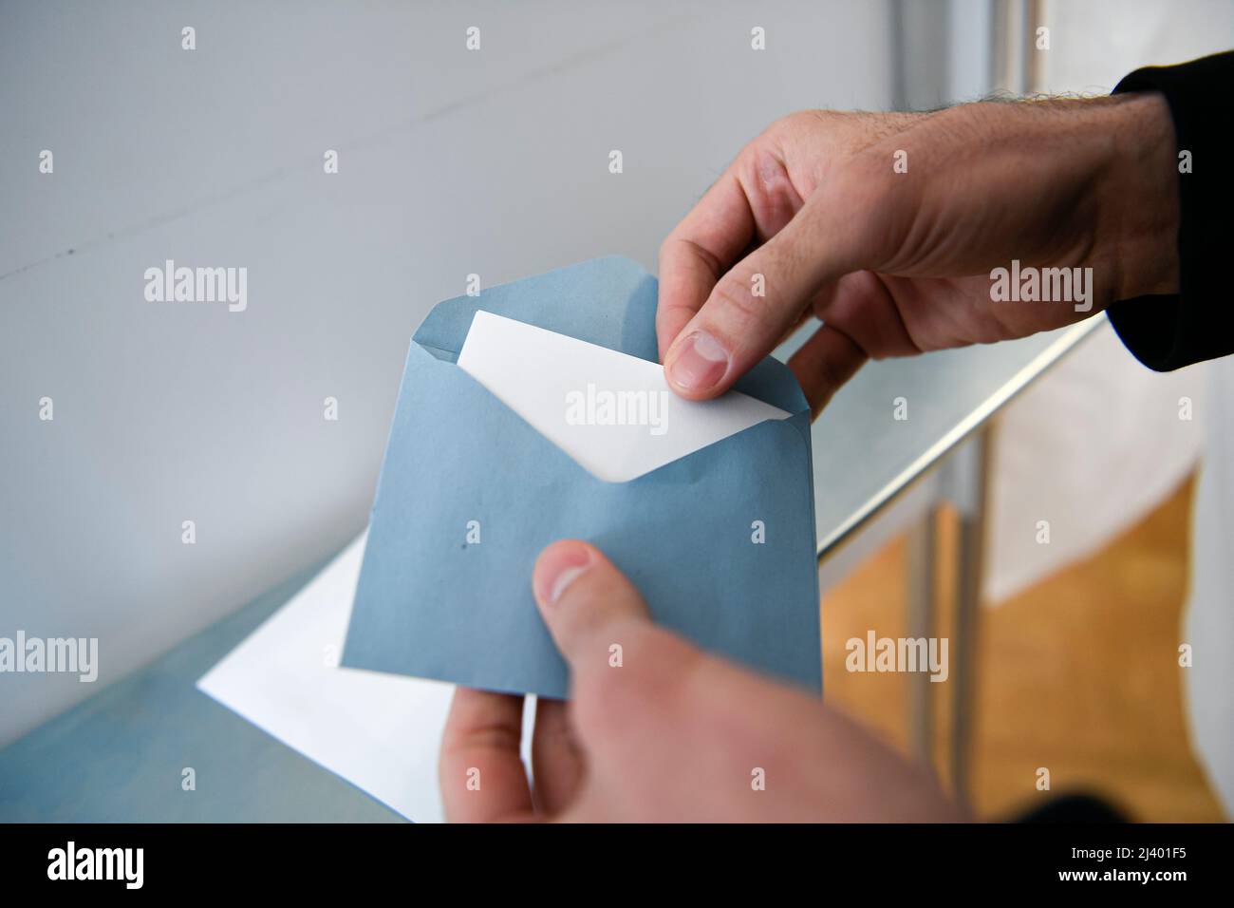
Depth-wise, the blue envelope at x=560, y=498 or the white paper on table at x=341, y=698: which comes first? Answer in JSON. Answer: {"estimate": "blue envelope"}
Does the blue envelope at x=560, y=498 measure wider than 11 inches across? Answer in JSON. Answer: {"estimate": false}
